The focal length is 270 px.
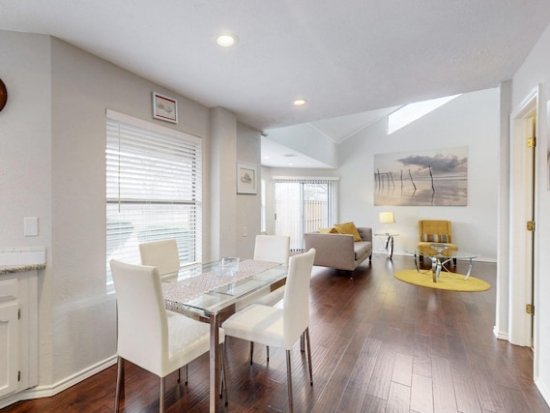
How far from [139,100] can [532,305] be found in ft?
12.5

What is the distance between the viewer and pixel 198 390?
70.3 inches

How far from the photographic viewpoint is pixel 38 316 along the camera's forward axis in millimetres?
1678

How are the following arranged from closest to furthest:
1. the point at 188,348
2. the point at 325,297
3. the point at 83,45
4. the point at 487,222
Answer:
the point at 188,348 < the point at 83,45 < the point at 325,297 < the point at 487,222

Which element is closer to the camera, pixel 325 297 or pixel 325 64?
pixel 325 64

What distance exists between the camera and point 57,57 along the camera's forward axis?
1734 millimetres

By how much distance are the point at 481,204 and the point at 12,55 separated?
7731 mm

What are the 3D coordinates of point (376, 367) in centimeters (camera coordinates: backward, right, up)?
(-209, 77, -123)

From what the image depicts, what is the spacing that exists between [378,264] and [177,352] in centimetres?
520

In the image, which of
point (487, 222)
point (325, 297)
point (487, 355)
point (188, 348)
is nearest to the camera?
point (188, 348)

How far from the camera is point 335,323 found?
2.87 metres

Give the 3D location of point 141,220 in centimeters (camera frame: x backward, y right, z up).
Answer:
(-240, -123, -13)

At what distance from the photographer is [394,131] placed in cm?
699

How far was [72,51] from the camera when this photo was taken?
1.82 meters

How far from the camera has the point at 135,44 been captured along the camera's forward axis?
1816 mm

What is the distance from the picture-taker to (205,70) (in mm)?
2198

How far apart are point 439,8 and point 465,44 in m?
0.54

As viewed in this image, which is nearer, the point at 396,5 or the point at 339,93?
the point at 396,5

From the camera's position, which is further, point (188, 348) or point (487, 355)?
point (487, 355)

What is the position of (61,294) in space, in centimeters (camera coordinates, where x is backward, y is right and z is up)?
(-175, -145, -60)

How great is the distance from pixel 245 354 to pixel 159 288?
1304 millimetres

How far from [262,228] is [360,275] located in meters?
3.37

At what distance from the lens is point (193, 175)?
297cm
